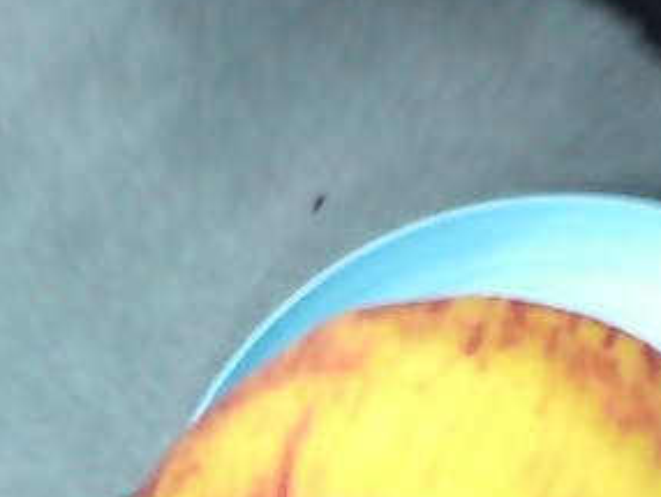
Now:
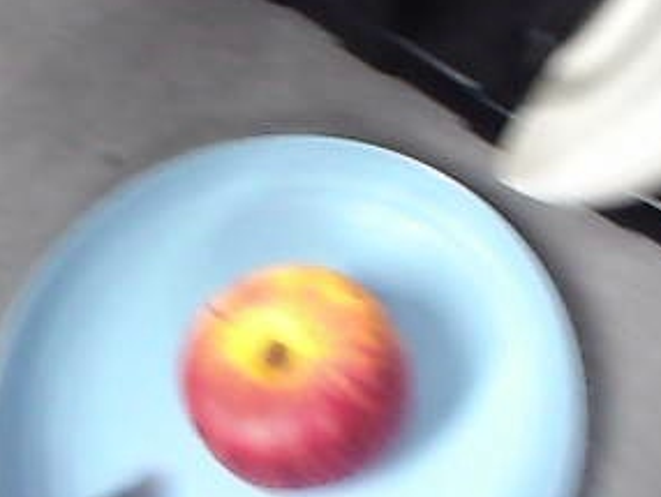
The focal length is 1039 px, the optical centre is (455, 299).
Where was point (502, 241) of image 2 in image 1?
out of view
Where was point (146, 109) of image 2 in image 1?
[366, 129]
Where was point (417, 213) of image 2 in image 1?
out of view
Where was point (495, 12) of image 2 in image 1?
out of view
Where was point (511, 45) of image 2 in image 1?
out of view
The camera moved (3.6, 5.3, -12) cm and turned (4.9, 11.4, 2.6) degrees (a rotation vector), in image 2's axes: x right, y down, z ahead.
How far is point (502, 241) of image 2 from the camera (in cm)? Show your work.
Same point in image 1: out of view, so can't triangulate
Depth by eye ≈ 36.2 cm
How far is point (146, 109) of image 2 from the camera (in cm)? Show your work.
Same point in image 1: (366, 129)
Lens distortion: small
Corrected for the turn = (366, 129) rotated by (-4.9, -11.4, -2.6) degrees = (147, 224)
Shift in y = 224 − 109 = 115 px
Pixels from centre = 224 − 299 = -75 px
Depth = (focal length × move down − pixels from centre × move ahead) / shift = (1039 × 5.3 − (-75) × (-12)) / 115 = (5506.7 − 900) / 115 = 4606.7 / 115 = 40.1 cm
